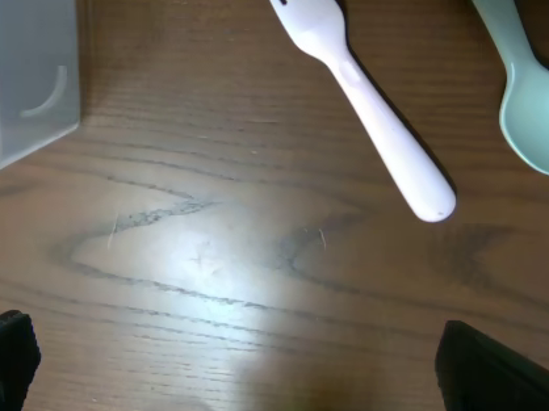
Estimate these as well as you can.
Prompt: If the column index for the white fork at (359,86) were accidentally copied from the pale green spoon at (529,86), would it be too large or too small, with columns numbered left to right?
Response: too large

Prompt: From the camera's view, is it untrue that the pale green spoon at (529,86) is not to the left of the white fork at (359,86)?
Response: no

